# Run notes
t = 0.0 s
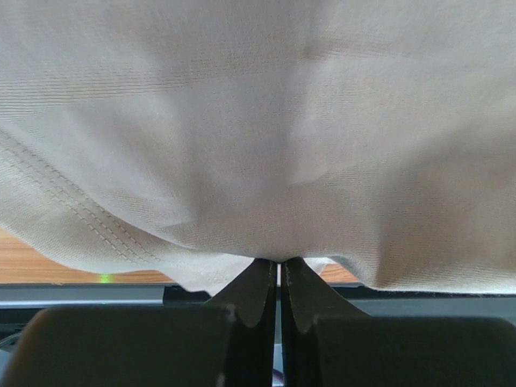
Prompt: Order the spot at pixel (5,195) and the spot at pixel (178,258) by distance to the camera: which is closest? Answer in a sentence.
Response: Comparing how far the spot at pixel (5,195) and the spot at pixel (178,258) are from the camera, the nearer is the spot at pixel (5,195).

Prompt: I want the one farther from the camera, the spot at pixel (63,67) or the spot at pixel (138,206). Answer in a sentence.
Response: Out of the spot at pixel (63,67) and the spot at pixel (138,206), the one further from the camera is the spot at pixel (138,206).

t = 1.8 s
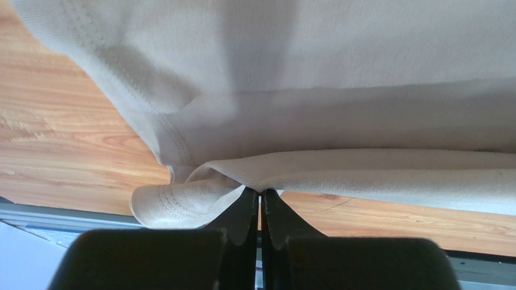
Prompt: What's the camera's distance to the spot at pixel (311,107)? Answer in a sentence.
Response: The spot at pixel (311,107) sits 12.3 cm from the camera.

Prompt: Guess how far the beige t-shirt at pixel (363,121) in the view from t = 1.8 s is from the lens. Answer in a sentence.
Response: Relative to the camera, the beige t-shirt at pixel (363,121) in the view from t = 1.8 s sits at a depth of 12.6 cm.

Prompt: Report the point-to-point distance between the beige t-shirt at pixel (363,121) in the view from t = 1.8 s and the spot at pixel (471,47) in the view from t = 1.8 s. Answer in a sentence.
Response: The vector from the beige t-shirt at pixel (363,121) in the view from t = 1.8 s to the spot at pixel (471,47) in the view from t = 1.8 s has a length of 4.8 cm.

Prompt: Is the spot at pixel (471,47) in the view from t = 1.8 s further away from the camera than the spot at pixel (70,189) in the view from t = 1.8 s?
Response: No.

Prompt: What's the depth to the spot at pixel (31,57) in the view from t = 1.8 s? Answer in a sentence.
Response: Along the camera's viewing axis, the spot at pixel (31,57) in the view from t = 1.8 s is 12.0 cm out.

